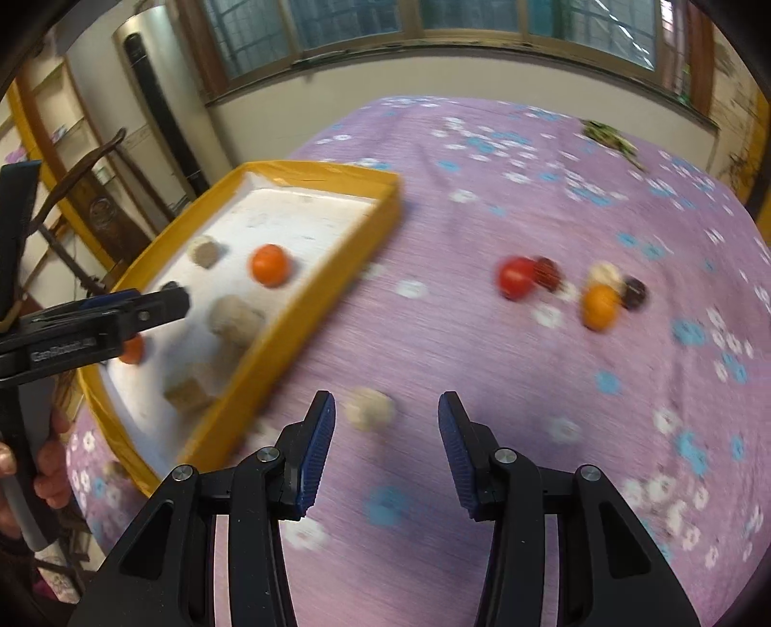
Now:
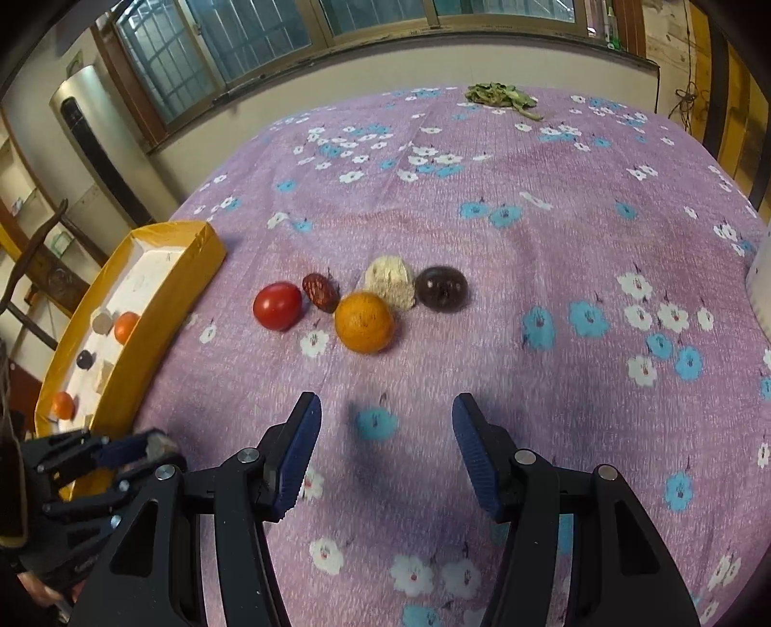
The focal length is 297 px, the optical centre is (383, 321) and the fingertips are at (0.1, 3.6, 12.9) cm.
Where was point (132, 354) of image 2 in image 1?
[313, 294]
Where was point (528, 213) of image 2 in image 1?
[665, 254]
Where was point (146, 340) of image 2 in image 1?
[327, 281]
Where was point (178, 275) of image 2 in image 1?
[374, 219]
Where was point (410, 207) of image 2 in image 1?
[586, 223]
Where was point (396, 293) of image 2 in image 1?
[620, 291]
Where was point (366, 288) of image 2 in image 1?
[602, 282]
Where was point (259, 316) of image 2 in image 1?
[505, 282]
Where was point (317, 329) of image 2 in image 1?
[547, 305]
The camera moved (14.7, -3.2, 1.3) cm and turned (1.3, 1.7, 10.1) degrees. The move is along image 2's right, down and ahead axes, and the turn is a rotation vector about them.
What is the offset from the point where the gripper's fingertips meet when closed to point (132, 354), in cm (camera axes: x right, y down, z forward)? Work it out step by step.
In image 1: (313, 294)
Lens distortion: too large to triangulate
Depth ≈ 17.1 cm
Right of the camera ≈ -19.9 cm
Down from the camera ≈ 2.6 cm
From the fingertips = (right, down, depth) - fingertips = (-19.9, 2.6, 17.1) - (0.1, 3.6, 12.9) = (-20.0, -1.0, 4.2) cm
Between the fingers? no
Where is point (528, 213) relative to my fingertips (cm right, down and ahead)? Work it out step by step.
In image 1: (665, 254)
Lens distortion: too large to triangulate
Depth ≈ 17.8 cm
Right of the camera ≈ 10.1 cm
Down from the camera ≈ -7.5 cm
From the fingertips = (right, down, depth) - fingertips = (10.1, -7.5, 17.8) - (0.1, 3.6, 12.9) = (10.0, -11.1, 4.9) cm
Between the fingers? no
